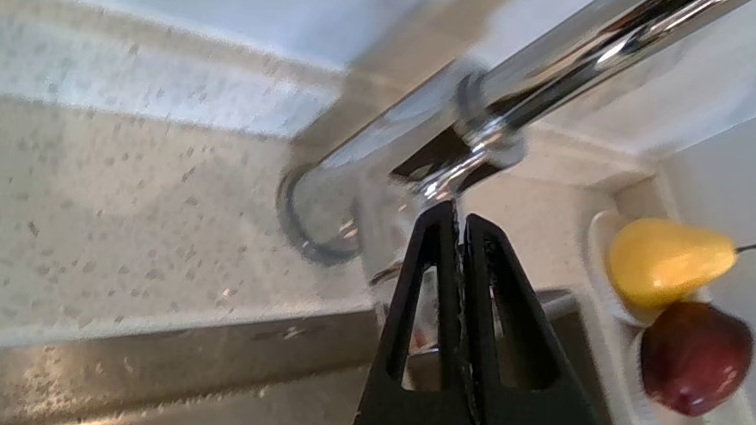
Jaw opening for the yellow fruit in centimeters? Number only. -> 8.4
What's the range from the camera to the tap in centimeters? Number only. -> 21.4
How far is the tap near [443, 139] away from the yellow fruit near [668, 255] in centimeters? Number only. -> 29.7
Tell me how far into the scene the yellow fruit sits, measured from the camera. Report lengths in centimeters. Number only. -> 43.4
